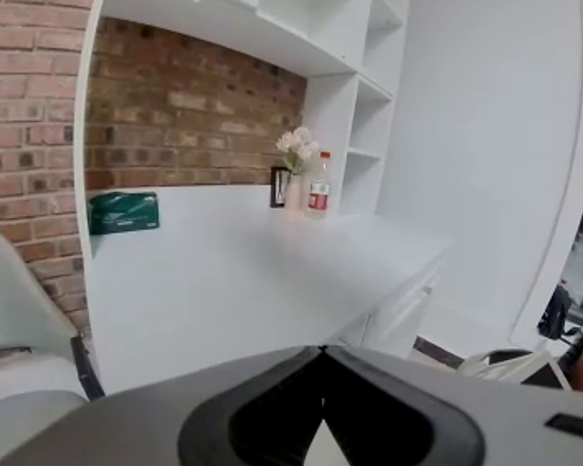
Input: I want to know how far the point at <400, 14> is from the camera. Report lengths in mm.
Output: 762 millimetres
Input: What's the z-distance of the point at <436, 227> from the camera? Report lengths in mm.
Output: 1100 millimetres
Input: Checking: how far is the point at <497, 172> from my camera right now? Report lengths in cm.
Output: 85.7 centimetres
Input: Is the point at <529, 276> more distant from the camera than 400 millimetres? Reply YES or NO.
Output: YES
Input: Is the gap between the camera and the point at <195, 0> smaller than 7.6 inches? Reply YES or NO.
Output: NO
